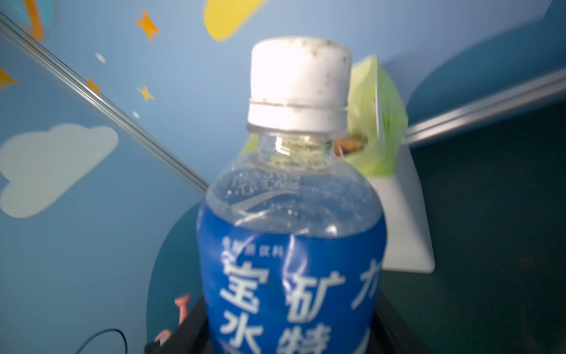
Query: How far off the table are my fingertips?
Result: To bring its tips level with the table, the hand must descend 0.379 metres.
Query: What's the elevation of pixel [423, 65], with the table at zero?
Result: Relative to the table, the height of pixel [423, 65] is 0.204 metres.
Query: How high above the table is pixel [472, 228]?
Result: Measured up from the table, pixel [472, 228] is at 0.000 metres.
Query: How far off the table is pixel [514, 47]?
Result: Pixel [514, 47] is 0.154 metres above the table.
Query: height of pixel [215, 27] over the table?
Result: Measured up from the table, pixel [215, 27] is at 0.510 metres.
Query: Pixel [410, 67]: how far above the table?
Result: Measured up from the table, pixel [410, 67] is at 0.213 metres.
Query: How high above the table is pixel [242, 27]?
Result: Relative to the table, the height of pixel [242, 27] is 0.475 metres.
